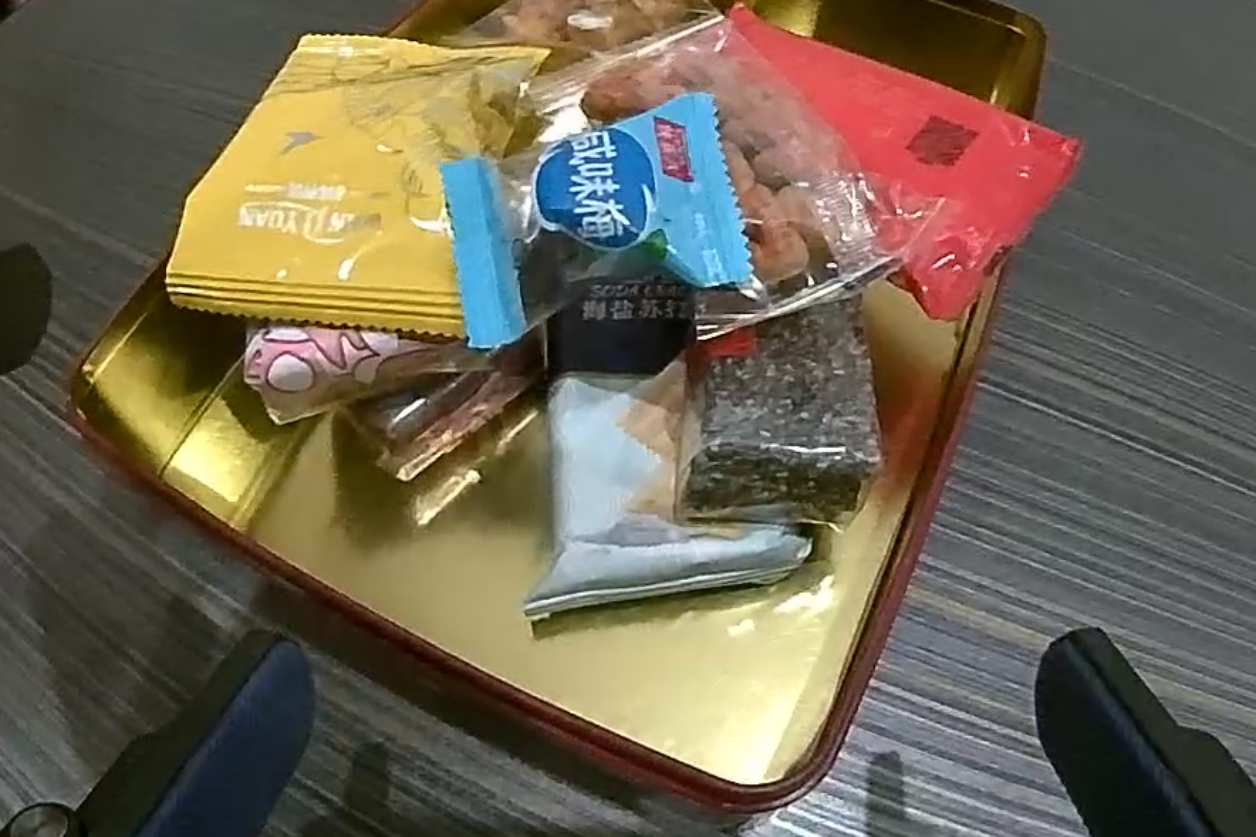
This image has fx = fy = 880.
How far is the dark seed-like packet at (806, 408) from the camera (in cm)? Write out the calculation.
Real size ≈ 3.7 cm
Edges: (690, 406), (876, 410)
Size in the image = √((876 − 690)² + (410 − 406)²) = 186 px
Depth = focal length × real size / size in the image = 880 × 3.7 / 186 = 17.5 cm
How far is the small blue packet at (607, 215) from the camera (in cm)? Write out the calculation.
Real size ≈ 5.6 cm
Edges: (454, 256), (731, 183)
Size in the image = √((731 − 454)² + (256 − 183)²) = 286 px
Depth = focal length × real size / size in the image = 880 × 5.6 / 286 = 17.2 cm
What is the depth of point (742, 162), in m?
0.176
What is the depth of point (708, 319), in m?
0.161
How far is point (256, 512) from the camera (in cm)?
19.8
